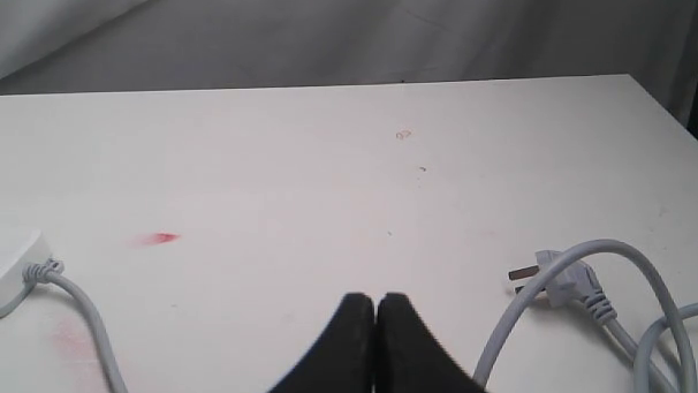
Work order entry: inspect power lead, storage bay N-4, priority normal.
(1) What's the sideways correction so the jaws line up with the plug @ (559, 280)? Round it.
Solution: right by 12 centimetres
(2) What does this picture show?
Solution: A white tabletop with a few reddish marks, a grey cable with a two-pin plug on the right, part of a white object with a grey cord on the left, and dark gripper jaws at the bottom.
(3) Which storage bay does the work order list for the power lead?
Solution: The work order lists storage bay N-4.
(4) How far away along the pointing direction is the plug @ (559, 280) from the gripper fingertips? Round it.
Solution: approximately 20 centimetres
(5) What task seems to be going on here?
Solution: Possibly handling a power cable
